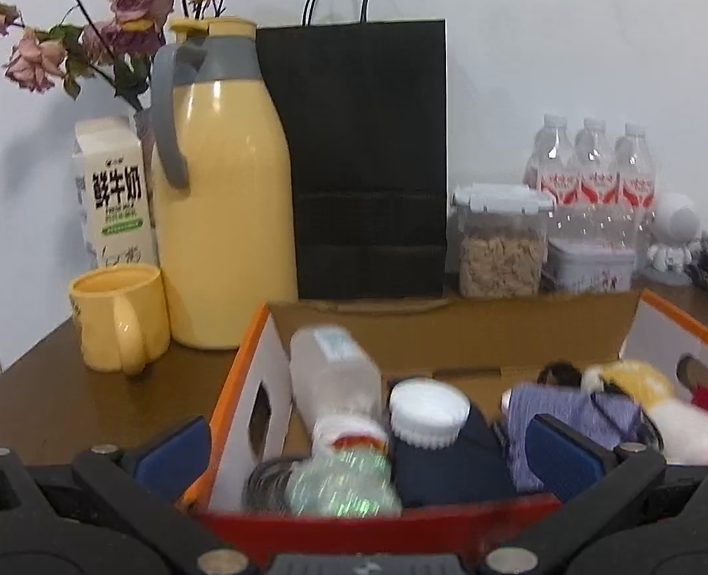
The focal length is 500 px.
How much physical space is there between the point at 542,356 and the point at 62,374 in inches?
17.31

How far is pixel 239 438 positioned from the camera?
23.7 centimetres

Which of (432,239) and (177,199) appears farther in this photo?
(432,239)

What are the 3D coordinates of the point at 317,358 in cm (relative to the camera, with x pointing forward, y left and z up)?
(29.1, 2.1, -4.2)

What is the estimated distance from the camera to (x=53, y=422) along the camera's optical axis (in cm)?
33.5

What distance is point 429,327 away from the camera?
0.387 metres

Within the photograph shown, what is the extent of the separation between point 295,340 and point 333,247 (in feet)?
0.831

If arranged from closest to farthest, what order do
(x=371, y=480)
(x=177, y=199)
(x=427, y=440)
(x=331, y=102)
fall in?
(x=371, y=480), (x=427, y=440), (x=177, y=199), (x=331, y=102)

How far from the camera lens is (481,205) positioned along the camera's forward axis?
0.529m

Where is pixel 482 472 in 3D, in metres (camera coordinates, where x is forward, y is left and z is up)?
(0.226, -0.063, -0.091)

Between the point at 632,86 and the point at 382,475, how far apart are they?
66.7 centimetres

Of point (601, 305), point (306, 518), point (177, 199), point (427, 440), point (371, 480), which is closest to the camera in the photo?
point (306, 518)

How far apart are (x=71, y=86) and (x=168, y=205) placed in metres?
0.221

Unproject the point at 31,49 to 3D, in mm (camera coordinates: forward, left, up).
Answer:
(389, 336, 247)

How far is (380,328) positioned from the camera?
38.6 cm

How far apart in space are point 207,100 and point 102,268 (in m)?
0.237

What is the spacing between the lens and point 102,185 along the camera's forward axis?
1.608ft

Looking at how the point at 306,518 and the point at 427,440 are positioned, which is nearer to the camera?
the point at 306,518

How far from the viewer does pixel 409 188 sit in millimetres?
550

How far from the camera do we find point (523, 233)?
1.770ft

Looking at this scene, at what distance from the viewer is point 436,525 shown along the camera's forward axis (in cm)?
16.5

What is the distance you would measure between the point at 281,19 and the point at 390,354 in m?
0.476

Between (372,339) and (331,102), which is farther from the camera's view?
(331,102)
